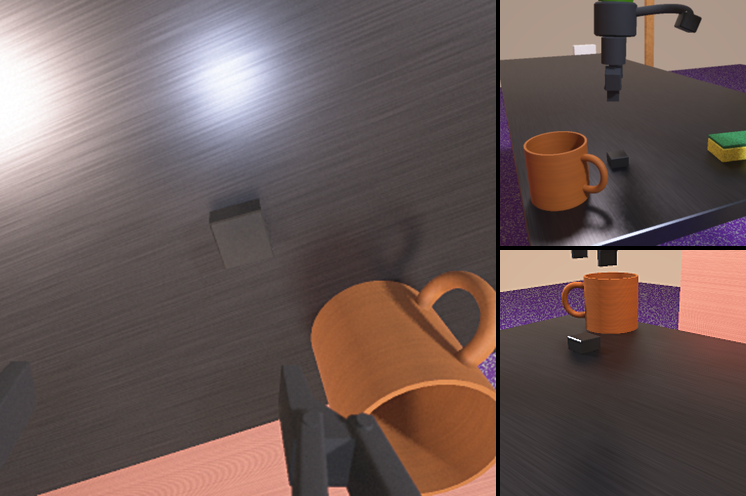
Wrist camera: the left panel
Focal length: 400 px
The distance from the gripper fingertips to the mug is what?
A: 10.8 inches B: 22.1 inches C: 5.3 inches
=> C
